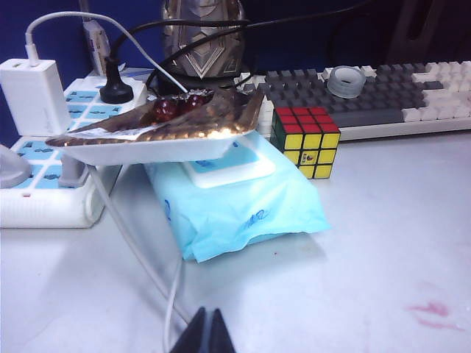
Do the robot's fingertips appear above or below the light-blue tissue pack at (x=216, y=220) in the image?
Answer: below
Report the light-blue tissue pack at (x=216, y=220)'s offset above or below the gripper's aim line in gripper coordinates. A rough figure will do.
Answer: down 0.07 m
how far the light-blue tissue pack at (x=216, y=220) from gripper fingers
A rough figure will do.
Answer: 0.15 m
